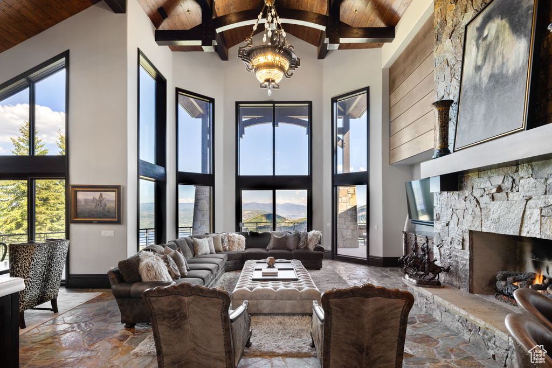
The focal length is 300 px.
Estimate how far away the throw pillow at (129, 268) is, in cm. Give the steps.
Edges: (134, 254), (134, 282)
Real size ≈ 35.3 cm
Size in the image = 282 - 254 = 28 px
Depth = focal length · real size / size in the image = 300 · 35.3 / 28 = 378.2 cm
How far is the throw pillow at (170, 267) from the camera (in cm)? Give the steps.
Edges: (165, 254), (177, 279)
Real size ≈ 41.0 cm
Size in the image = √((177 - 165)² + (279 - 254)²) = 28 px
Depth = focal length · real size / size in the image = 300 · 41.0 / 28 = 439.3 cm
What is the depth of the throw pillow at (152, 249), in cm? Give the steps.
Edges: (143, 248), (163, 253)
Real size ≈ 33.6 cm
Size in the image = √((163 - 143)² + (253 - 248)²) = 21 px
Depth = focal length · real size / size in the image = 300 · 33.6 / 21 = 480.0 cm
